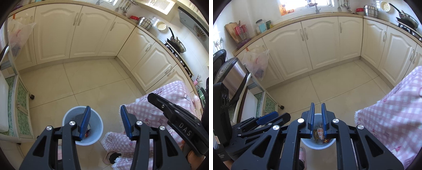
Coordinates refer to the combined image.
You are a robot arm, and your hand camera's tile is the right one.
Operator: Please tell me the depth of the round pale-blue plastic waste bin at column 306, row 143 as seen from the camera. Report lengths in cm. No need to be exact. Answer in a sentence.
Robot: The round pale-blue plastic waste bin at column 306, row 143 lies at roughly 41 cm from the camera.
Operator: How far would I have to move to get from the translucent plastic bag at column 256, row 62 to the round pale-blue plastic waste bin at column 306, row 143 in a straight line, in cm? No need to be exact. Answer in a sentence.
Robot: The 3D distance between the translucent plastic bag at column 256, row 62 and the round pale-blue plastic waste bin at column 306, row 143 comes to 82 cm.
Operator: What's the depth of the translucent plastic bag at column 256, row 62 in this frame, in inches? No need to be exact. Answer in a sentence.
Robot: The translucent plastic bag at column 256, row 62 has a depth from the camera of 24 in.
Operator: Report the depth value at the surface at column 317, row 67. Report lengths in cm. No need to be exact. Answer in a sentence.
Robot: From where the picture was taken, the surface at column 317, row 67 is about 111 cm away.
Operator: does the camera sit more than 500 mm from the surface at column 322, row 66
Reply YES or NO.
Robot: YES.
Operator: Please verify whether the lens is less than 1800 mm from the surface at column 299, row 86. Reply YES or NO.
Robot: YES.
